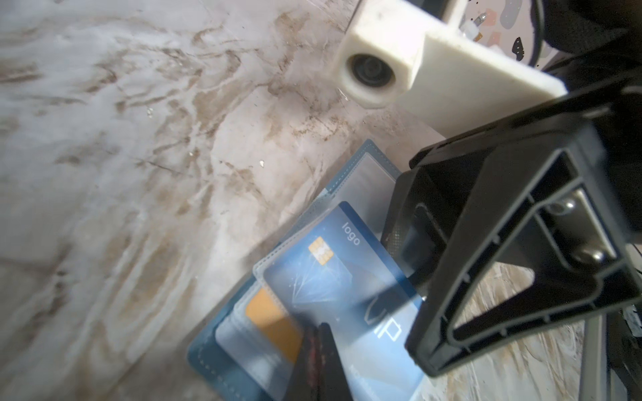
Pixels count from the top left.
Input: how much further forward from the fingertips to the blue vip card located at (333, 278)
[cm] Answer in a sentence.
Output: I'd say 1.4 centimetres.
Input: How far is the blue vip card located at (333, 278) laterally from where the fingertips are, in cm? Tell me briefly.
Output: 0.7 centimetres to the right, approximately.
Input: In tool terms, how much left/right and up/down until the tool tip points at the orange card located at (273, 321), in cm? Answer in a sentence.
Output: That's 1.7 centimetres to the left and 1.0 centimetres up.
